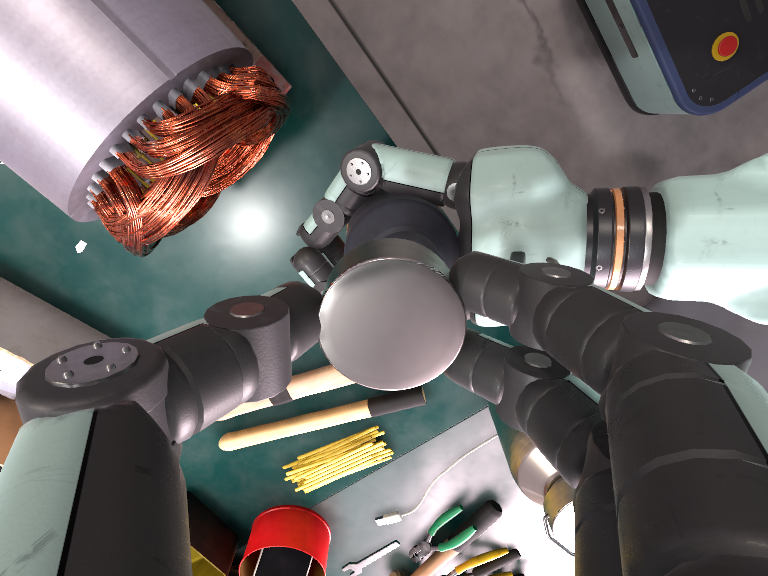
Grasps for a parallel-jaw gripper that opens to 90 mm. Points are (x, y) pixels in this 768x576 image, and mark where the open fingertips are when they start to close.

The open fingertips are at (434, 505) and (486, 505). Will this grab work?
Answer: No

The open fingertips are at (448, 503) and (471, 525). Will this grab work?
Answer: Yes

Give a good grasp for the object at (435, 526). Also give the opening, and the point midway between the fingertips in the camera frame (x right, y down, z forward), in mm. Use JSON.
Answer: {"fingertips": [[428, 521], [479, 519]], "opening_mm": 68, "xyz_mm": [94, 312, 559]}

